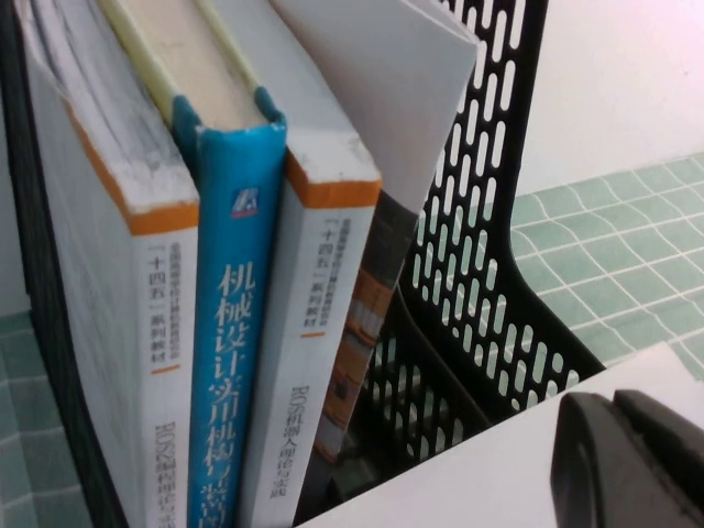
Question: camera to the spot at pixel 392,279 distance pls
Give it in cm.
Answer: 18.8 cm

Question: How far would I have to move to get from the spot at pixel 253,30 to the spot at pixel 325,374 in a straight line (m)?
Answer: 0.092 m

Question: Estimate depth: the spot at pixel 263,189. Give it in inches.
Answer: 5.6 in

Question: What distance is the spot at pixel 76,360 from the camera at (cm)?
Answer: 28.5 cm

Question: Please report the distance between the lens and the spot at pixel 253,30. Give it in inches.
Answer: 6.7 in

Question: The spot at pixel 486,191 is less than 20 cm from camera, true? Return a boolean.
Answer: false

